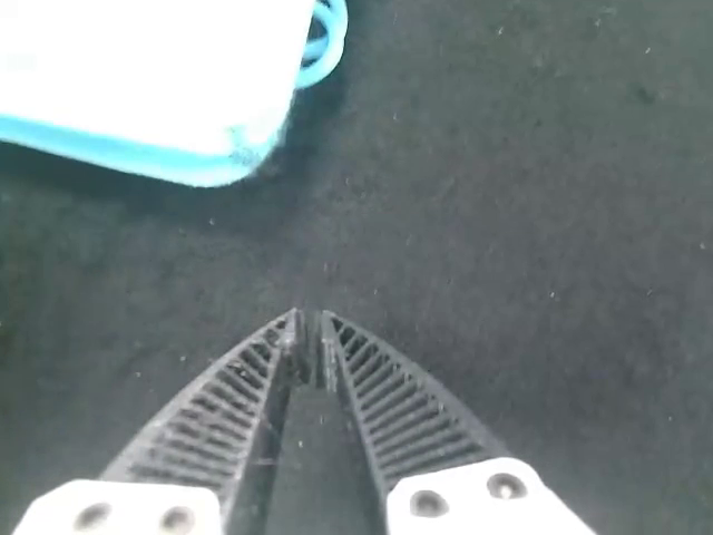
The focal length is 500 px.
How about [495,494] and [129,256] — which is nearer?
[495,494]

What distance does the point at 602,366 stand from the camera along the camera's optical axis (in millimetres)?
198

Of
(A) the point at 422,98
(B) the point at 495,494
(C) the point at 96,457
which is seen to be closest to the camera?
(B) the point at 495,494

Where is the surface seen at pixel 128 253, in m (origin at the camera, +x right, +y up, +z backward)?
(-0.079, 0.003, -0.182)

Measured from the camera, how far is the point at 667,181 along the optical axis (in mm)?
225

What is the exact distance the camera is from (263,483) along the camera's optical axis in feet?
0.315

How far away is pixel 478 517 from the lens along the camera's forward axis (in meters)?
0.077

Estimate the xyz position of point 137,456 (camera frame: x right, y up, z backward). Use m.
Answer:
(-0.035, -0.032, -0.085)

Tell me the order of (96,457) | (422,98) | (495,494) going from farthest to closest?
(422,98) > (96,457) > (495,494)

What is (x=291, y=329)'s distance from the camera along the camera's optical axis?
0.128 m

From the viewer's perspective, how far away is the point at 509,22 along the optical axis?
9.18 inches

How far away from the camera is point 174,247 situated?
185mm

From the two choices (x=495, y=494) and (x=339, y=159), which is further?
(x=339, y=159)

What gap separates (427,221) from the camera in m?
0.203

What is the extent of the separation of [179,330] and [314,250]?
56mm

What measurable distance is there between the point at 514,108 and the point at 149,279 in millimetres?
166

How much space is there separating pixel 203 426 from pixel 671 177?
0.225 m

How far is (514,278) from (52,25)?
198 mm

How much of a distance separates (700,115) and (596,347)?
0.414 ft

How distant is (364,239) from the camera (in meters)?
0.197

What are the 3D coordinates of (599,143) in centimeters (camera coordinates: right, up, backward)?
(11.0, 5.3, -22.4)

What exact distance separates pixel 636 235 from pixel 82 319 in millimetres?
219
